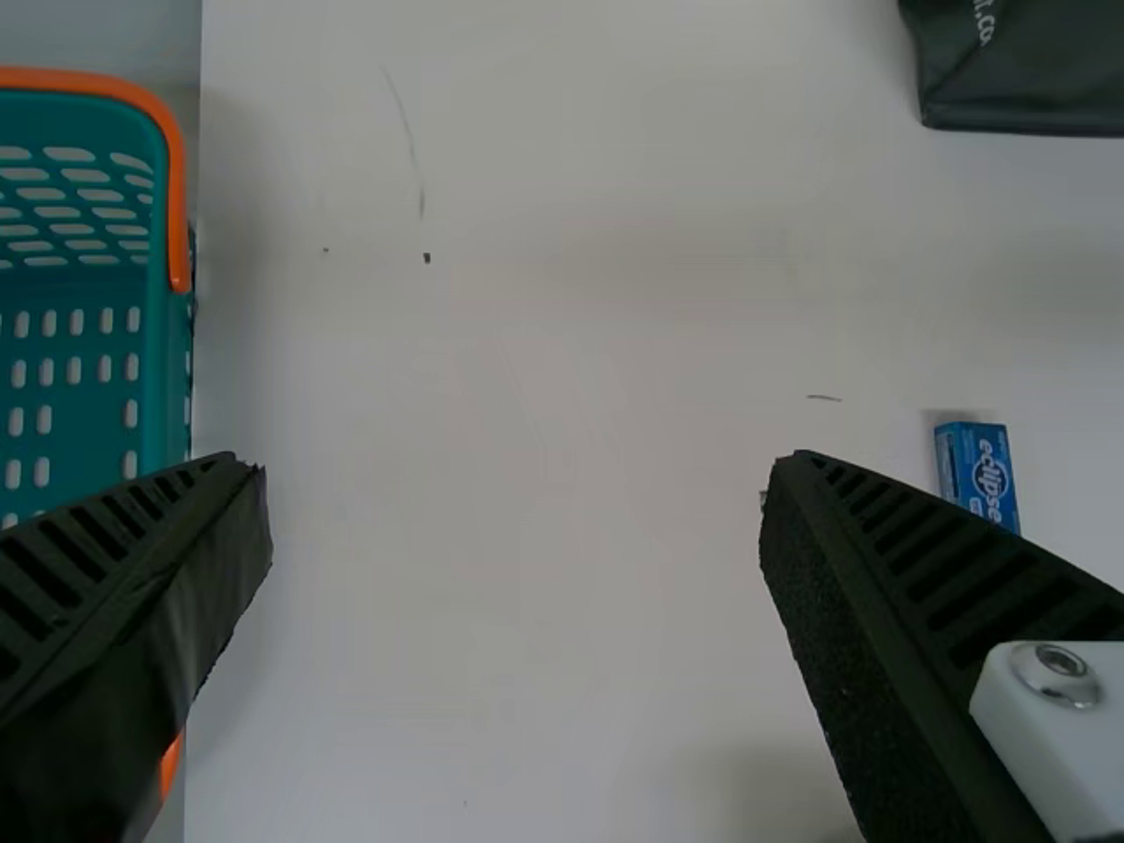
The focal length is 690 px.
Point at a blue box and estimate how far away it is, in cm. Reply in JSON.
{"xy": [979, 476], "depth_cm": 41.1}
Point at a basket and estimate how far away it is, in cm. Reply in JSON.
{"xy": [169, 369], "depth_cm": 31.7}
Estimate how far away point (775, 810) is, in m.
0.369
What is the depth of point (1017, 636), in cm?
7.2
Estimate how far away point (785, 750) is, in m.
0.377
